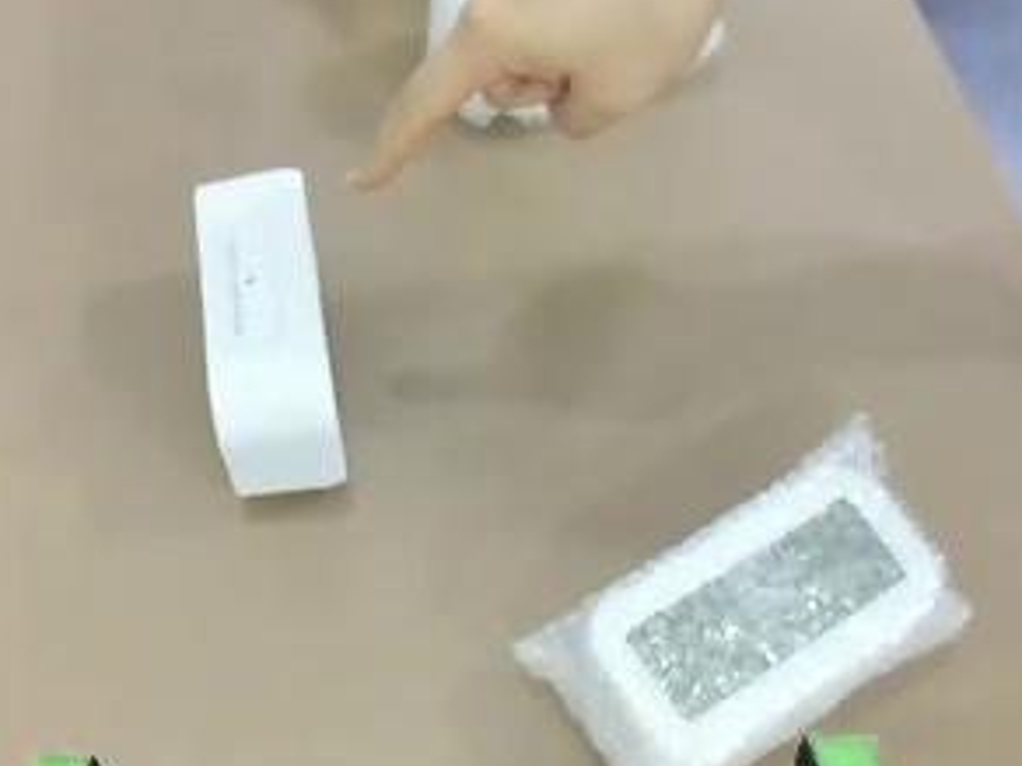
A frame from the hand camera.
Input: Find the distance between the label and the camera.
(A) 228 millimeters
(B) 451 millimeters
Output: B
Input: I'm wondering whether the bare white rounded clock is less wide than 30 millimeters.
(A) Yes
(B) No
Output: B
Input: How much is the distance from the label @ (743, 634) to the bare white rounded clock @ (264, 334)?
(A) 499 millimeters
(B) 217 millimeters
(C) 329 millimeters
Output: B
